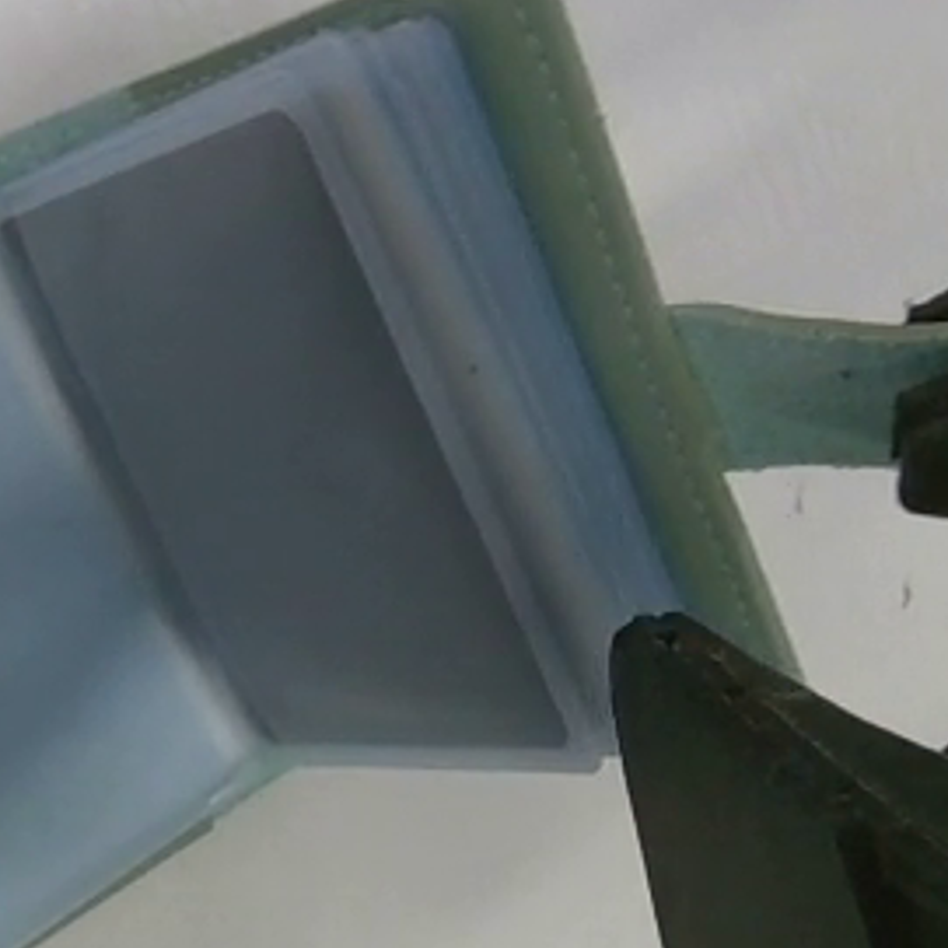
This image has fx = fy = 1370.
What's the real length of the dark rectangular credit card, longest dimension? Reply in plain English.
My estimate is 9 cm.
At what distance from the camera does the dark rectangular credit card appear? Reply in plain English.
It's about 17 cm away.
